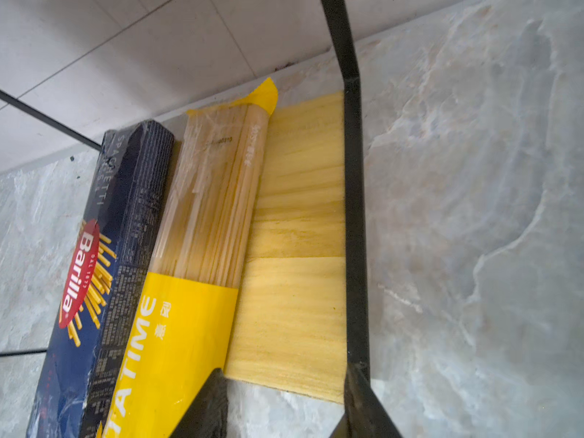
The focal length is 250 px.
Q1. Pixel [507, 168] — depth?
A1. 14.8 centimeters

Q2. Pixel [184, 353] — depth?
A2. 15.6 centimeters

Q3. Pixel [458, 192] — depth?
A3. 15.4 centimeters

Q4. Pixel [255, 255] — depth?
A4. 18.3 centimeters

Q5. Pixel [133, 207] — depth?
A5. 22.1 centimeters

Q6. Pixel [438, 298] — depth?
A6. 14.2 centimeters

